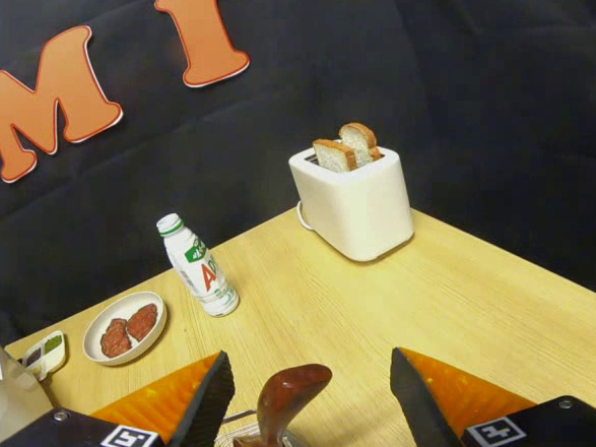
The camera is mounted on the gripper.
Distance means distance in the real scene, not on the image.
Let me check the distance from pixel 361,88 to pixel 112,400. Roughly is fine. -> About 98 centimetres, straight-line.
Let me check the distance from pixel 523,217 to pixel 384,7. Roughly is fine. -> About 79 centimetres, straight-line.
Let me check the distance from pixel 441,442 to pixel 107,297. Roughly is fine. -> About 93 centimetres, straight-line.
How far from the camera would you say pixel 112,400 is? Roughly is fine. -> Approximately 38 centimetres.
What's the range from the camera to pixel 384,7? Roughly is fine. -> It's roughly 74 centimetres from the lens.
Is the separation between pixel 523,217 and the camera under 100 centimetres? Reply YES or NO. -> YES
